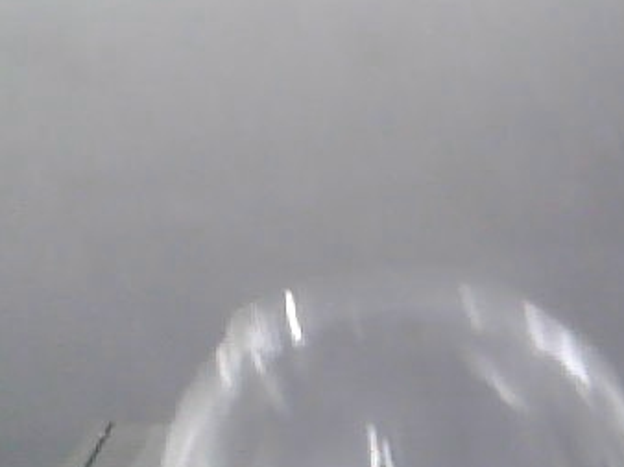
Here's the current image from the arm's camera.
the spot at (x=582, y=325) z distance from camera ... 17 centimeters
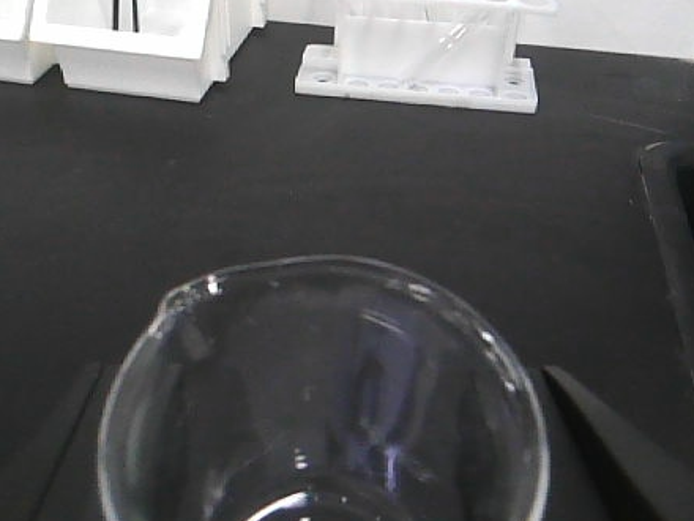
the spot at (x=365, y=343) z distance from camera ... 13 centimeters
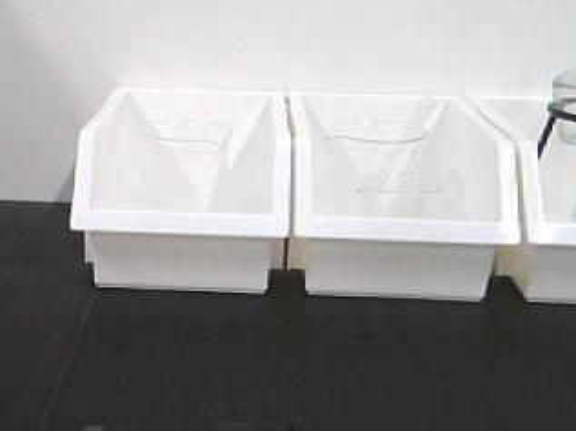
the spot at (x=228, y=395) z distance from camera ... 51 centimeters
